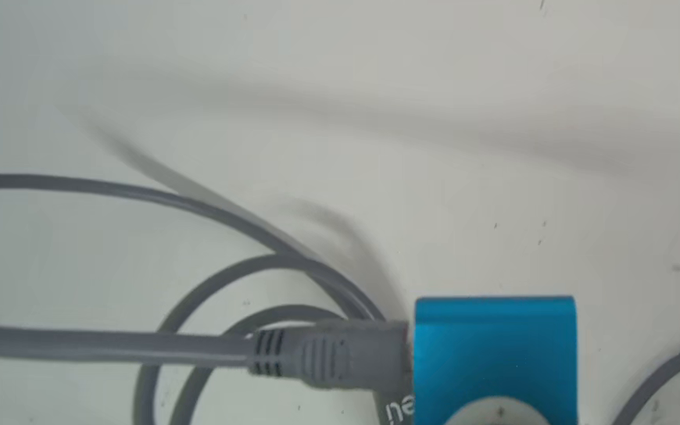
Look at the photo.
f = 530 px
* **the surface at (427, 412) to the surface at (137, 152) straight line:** 20.5cm
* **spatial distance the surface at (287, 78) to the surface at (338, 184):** 6.1cm
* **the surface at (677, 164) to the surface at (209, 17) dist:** 24.2cm
